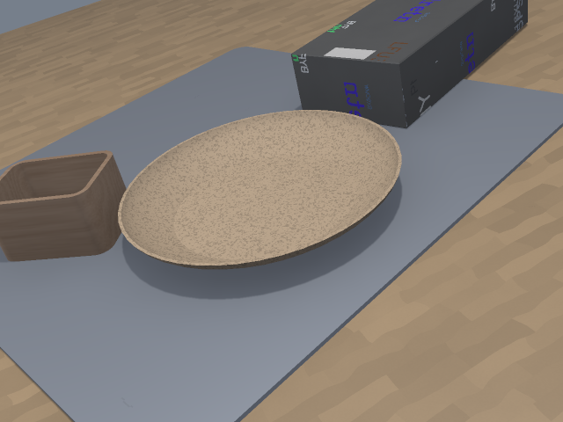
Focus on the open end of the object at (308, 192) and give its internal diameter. 17 centimetres
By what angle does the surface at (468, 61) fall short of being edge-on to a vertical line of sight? 0 deg
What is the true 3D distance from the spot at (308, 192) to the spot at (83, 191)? 13 centimetres
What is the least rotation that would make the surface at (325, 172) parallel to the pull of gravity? 90 deg
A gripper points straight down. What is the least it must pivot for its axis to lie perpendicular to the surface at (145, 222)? 32 deg
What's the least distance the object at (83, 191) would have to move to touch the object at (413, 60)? 15 centimetres
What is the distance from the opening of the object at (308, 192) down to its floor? 2 centimetres
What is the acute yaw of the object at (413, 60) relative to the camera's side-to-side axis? 50 deg
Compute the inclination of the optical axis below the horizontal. 32 deg
